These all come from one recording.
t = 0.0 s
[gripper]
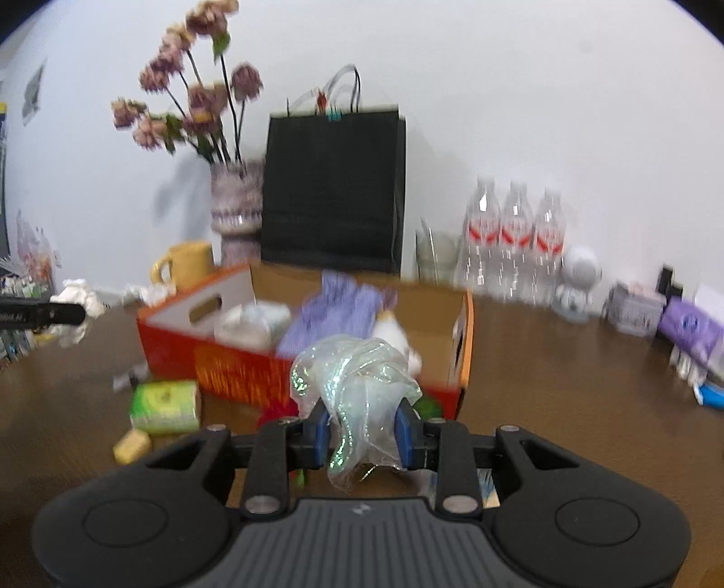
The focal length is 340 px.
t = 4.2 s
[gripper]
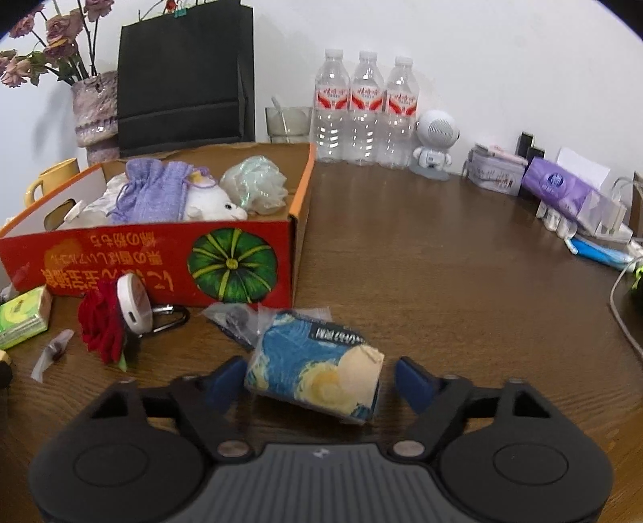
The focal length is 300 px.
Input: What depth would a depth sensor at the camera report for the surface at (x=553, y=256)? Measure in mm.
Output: 307mm or so.
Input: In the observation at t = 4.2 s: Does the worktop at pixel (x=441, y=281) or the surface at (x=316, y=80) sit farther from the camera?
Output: The surface at (x=316, y=80) is further away.
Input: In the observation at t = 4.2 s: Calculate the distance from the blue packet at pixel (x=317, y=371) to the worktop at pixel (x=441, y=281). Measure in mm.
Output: About 155mm apart.
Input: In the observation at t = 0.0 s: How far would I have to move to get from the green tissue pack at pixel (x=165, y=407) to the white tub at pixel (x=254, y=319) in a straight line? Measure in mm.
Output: It's about 148mm.
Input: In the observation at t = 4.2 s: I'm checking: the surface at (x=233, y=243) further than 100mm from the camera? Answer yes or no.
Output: yes
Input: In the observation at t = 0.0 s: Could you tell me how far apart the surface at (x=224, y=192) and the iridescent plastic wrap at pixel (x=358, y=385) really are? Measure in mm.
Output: It's about 597mm.
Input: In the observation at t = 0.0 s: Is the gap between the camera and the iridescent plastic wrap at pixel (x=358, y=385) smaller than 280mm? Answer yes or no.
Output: yes
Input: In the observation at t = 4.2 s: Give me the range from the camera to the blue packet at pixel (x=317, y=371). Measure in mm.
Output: 142mm, roughly.
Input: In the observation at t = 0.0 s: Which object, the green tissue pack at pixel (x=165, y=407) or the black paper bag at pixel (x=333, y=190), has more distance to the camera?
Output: The black paper bag.
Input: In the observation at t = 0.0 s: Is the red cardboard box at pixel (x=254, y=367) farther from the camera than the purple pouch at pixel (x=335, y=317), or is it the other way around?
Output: That's the purple pouch.
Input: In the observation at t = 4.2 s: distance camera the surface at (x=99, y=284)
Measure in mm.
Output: 154mm from the camera.
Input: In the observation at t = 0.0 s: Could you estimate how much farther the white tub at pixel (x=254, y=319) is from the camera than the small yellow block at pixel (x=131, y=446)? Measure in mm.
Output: 155mm farther.
